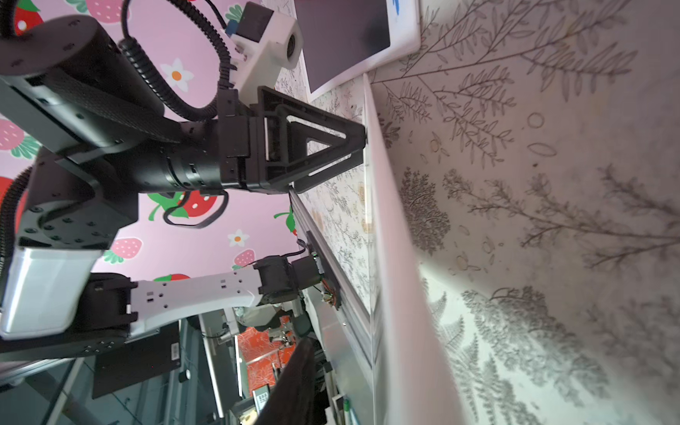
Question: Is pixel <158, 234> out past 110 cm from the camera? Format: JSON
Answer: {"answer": false}

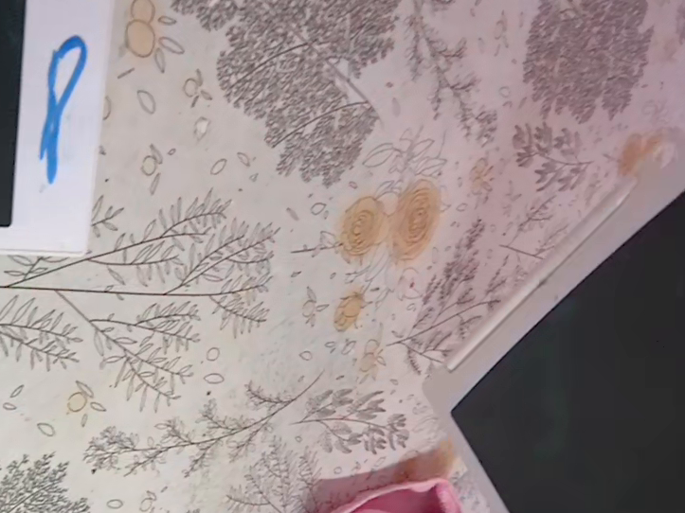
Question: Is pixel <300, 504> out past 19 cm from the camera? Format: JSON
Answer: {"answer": true}

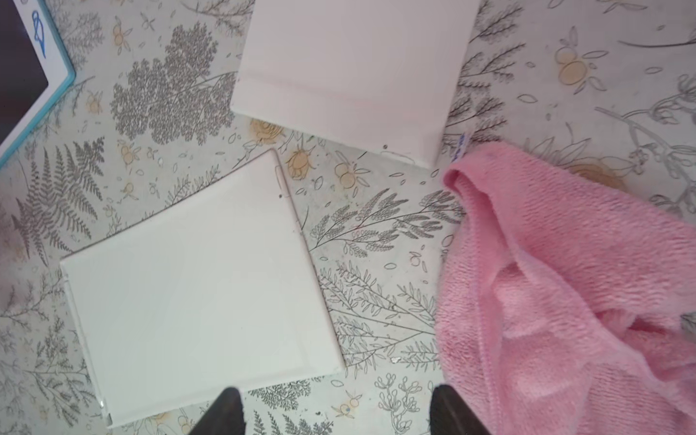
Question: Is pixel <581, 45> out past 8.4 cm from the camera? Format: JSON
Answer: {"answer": true}

